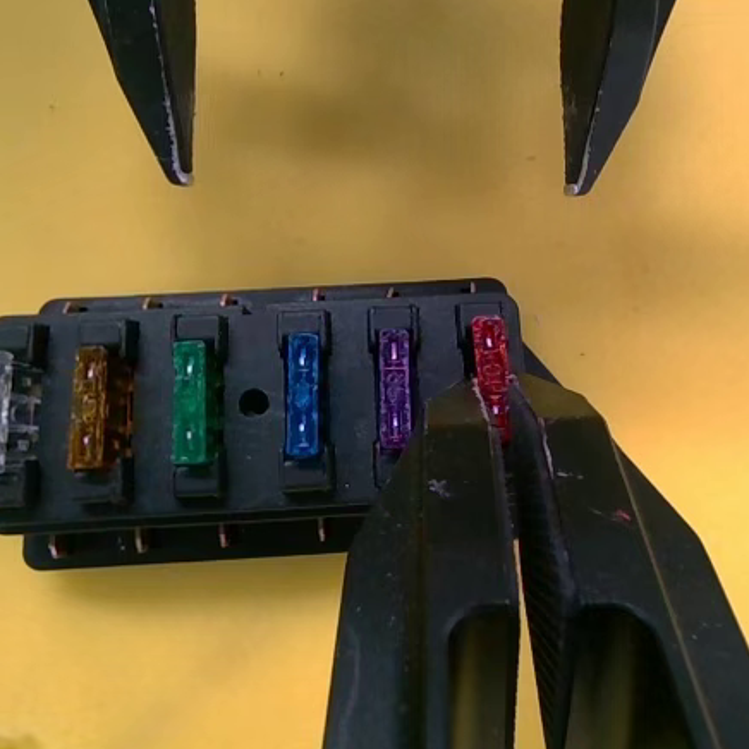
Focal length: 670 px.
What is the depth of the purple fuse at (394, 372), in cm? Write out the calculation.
Real span ~ 2.1 cm
Edge pixels: (393, 328), (396, 450)
Span in pixels = sqrt((396 - 393)**2 + (450 - 328)**2) = 122 px
Distance from the camera = focal length * real span / span in pixels = 670 * 2.1 / 122 = 11.5 cm
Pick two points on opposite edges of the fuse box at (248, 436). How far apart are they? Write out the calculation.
Real span ~ 4.9 cm
Edge pixels: (241, 290), (254, 555)
Span in pixels = sqrt((254 - 241)**2 + (555 - 290)**2) = 265 px
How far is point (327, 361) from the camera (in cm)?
11.8
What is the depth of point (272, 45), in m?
0.16
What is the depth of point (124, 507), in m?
0.11
